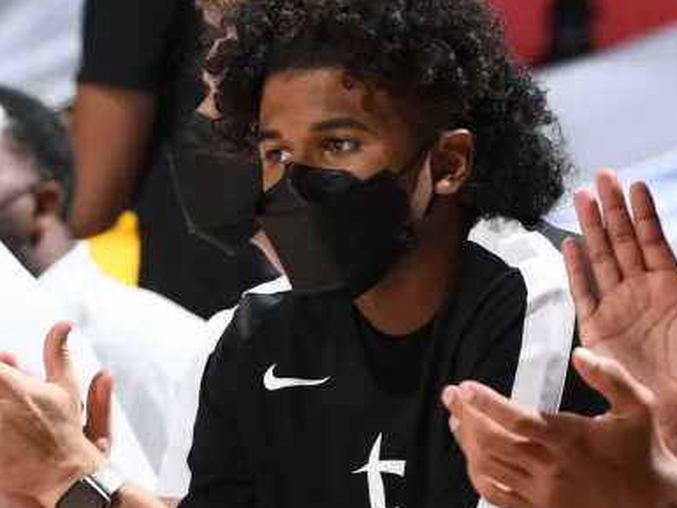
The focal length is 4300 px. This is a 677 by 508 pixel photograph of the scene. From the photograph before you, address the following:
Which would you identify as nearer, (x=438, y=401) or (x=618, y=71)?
(x=438, y=401)

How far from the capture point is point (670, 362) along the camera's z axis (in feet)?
14.2

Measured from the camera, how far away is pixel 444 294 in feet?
15.6

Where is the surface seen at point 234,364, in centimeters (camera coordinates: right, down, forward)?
(-12, 13, 497)

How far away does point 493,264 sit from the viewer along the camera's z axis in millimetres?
4702

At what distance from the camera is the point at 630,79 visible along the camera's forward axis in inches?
423

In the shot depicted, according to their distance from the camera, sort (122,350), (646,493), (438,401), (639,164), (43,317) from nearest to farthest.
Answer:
1. (646,493)
2. (438,401)
3. (43,317)
4. (122,350)
5. (639,164)

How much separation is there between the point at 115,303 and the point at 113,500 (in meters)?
2.06

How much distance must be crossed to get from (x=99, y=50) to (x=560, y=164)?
228 centimetres

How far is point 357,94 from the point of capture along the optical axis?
15.5 feet

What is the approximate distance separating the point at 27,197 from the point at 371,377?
130 inches

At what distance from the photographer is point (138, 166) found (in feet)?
24.2

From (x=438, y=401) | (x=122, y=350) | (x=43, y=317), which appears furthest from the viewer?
(x=122, y=350)

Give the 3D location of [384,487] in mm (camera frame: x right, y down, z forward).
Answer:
(50, 254, 4667)

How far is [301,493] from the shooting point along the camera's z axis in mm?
4789

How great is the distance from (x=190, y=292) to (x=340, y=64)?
284 centimetres

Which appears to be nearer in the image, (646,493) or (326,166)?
(646,493)

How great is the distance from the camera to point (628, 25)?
1227cm

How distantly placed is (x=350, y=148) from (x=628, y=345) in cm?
52

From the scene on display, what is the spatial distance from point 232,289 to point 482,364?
2817 mm

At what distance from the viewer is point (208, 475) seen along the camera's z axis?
497 cm

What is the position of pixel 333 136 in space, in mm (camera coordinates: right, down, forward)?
(-6, -130, 4747)

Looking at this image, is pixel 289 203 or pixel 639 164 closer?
pixel 289 203
